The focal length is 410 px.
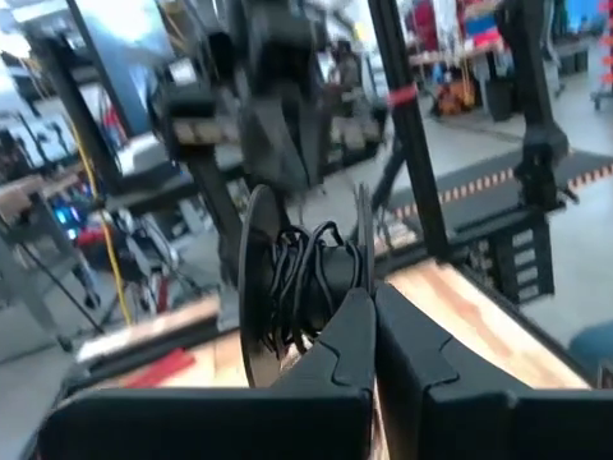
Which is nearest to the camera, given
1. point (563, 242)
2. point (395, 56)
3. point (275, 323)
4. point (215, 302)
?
point (275, 323)

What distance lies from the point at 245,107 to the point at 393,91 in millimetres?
446

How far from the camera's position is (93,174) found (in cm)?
114.6

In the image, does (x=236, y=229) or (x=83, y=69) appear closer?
(x=236, y=229)

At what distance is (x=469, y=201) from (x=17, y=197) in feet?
10.403

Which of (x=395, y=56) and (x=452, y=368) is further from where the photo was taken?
(x=395, y=56)

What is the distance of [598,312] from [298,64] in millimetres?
1755

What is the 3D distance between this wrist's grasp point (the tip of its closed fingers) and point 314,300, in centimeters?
2.8

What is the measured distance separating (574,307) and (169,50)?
1872mm

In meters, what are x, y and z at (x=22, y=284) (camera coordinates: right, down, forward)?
(-1.766, 0.340, 2.693)

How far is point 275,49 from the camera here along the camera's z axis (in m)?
0.307

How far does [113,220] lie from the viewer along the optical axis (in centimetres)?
116.5

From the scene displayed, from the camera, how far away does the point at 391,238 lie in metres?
0.936

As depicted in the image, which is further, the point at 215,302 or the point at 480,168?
the point at 480,168

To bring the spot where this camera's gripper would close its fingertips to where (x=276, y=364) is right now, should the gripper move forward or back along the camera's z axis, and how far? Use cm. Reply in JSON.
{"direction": "forward", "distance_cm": 2.3}

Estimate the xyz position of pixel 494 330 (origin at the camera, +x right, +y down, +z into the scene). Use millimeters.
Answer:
(273, 145, 577)

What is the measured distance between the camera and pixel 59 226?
3.278 m

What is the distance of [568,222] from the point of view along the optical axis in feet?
7.266

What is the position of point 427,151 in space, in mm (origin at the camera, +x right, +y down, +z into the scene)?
(219, -142, 736)

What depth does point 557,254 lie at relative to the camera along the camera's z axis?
1.994 metres

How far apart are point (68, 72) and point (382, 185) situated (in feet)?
2.731

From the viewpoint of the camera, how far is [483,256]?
82.9cm

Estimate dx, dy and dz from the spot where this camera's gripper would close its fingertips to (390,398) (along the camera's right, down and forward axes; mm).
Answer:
(-1, 14, -26)

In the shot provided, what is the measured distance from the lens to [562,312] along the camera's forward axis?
64.05 inches

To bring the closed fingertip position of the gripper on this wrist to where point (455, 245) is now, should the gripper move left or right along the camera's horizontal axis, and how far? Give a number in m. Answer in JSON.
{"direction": "right", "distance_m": 0.278}

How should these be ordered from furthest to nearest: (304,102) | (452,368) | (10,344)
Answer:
(10,344) → (304,102) → (452,368)

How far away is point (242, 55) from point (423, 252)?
0.577 meters
